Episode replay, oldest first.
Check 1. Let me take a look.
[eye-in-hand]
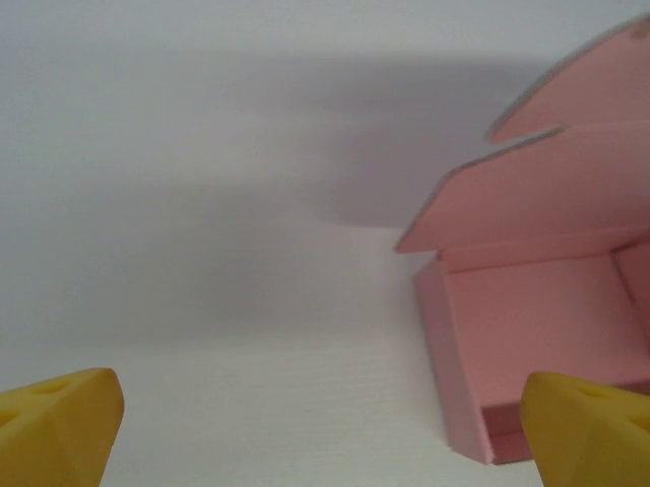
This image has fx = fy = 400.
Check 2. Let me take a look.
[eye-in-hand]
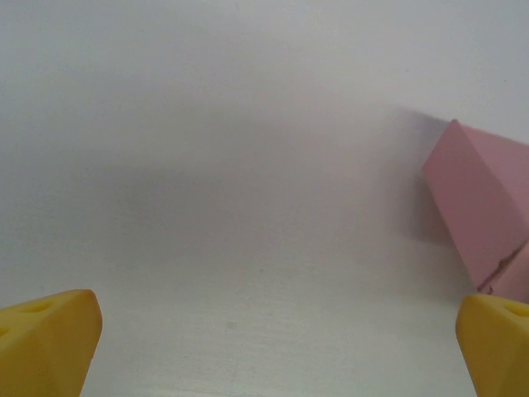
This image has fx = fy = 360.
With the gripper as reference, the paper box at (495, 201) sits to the right.
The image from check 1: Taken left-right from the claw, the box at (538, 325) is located fourteen centimetres right.
